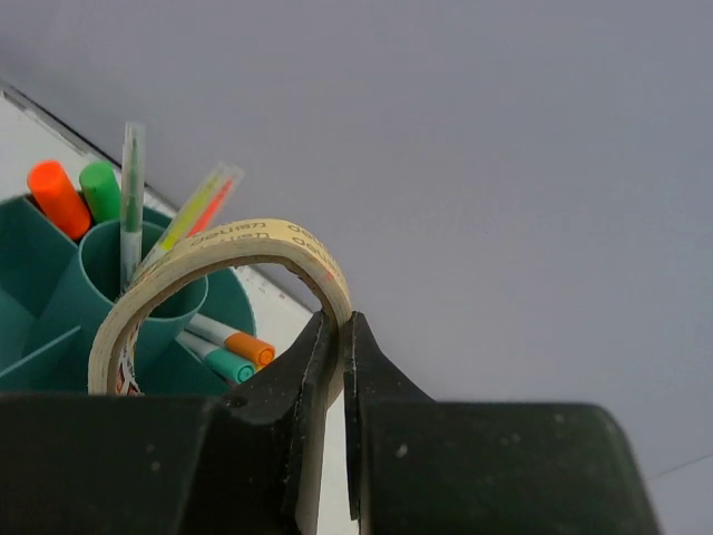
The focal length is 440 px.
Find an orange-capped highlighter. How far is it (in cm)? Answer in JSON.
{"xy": [50, 186], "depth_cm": 20.9}
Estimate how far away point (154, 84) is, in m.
0.41
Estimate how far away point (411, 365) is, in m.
0.52
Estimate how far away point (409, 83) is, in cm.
36.8
